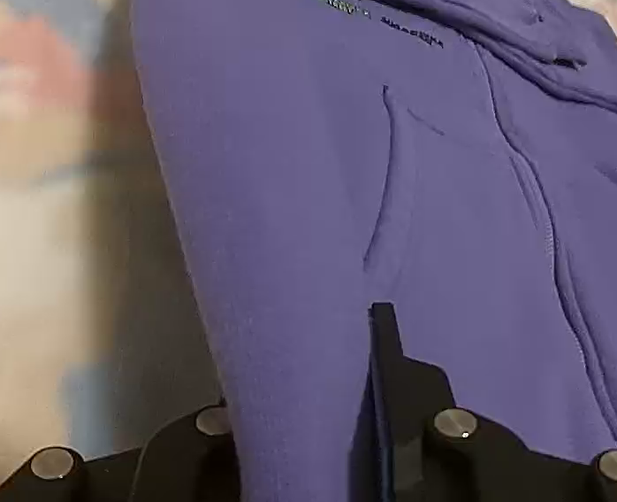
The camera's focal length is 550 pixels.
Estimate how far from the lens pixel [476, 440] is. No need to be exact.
0.08 m, roughly.
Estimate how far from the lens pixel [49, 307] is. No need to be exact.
0.16 m, roughly.
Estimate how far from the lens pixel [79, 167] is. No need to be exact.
0.18 m, roughly.
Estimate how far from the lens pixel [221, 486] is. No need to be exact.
0.08 m, roughly.
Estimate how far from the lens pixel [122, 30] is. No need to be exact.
0.22 m, roughly.
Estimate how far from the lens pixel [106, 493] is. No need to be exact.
0.07 m, roughly.
